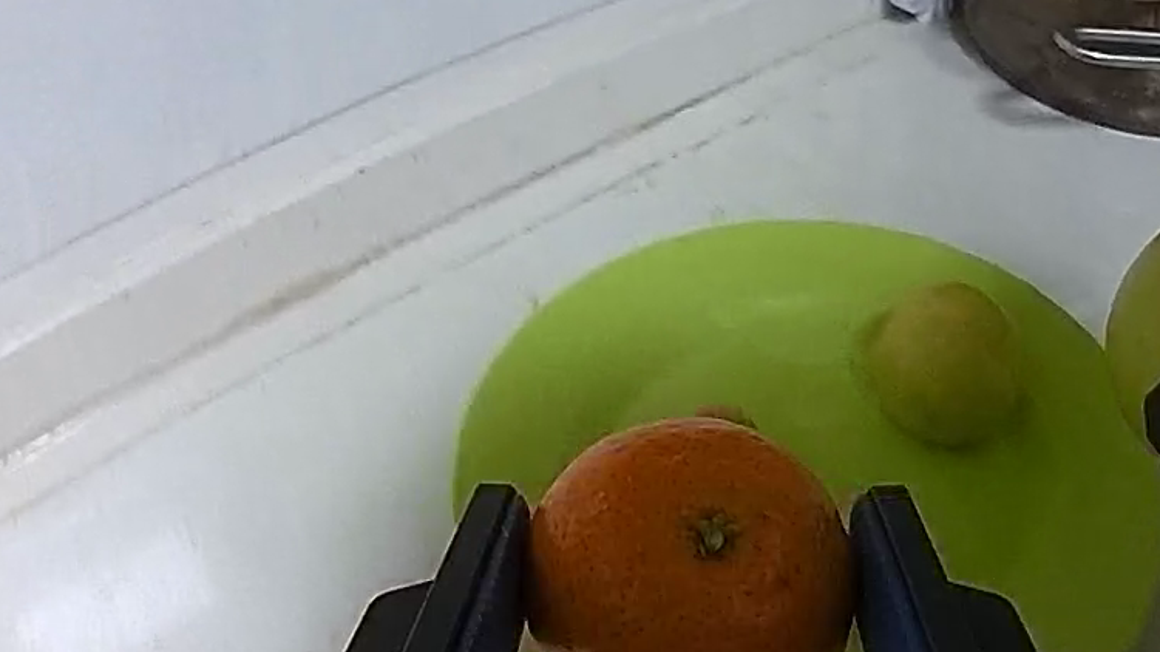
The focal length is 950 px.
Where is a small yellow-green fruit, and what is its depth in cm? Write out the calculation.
Location: (938, 362)
Edge pixels: (879, 402), (1017, 333)
Apparent span = √((1017 - 879)² + (402 - 333)²) = 154 px
Actual span ≈ 4.9 cm
Depth = focal length · actual span / apparent span = 950 · 4.9 / 154 = 30.2 cm
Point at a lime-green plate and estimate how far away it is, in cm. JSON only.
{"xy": [700, 315], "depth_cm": 34.7}
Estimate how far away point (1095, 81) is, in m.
0.446
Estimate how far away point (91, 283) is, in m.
0.314
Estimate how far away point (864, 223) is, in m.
0.406
